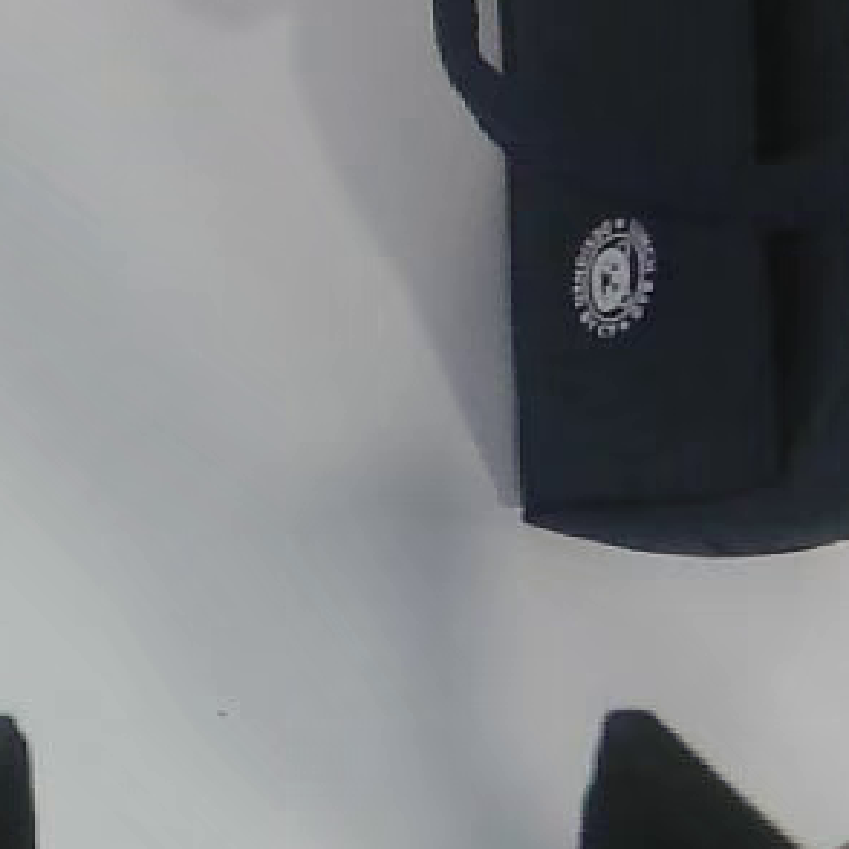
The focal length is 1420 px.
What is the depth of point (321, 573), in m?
0.45
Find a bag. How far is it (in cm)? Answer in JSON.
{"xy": [847, 99], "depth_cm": 30.5}
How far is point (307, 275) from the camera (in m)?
0.46
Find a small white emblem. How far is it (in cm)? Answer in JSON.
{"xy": [616, 264], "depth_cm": 39.0}
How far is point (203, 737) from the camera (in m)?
0.43
